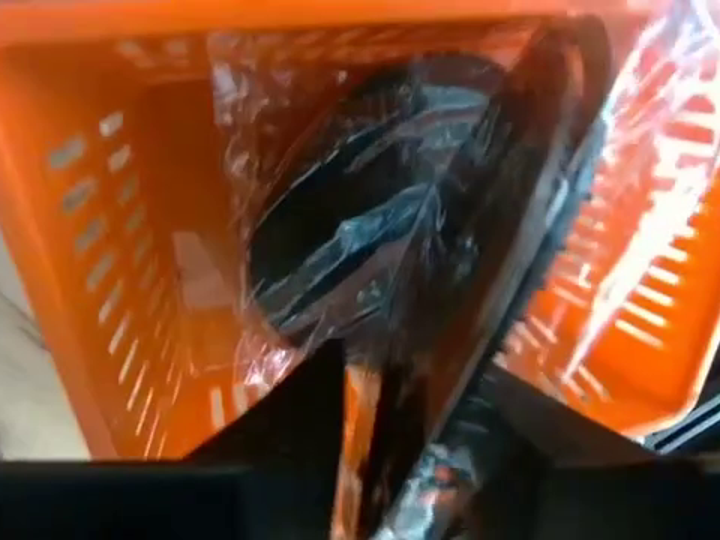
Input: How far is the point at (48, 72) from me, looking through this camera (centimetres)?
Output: 7.0 centimetres
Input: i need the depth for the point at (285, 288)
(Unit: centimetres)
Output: 11.2 centimetres
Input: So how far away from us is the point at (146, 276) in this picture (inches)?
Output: 4.5 inches
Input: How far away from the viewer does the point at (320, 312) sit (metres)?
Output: 0.109 metres
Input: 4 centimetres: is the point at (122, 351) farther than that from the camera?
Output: Yes
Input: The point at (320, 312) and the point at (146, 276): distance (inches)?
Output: 1.7 inches
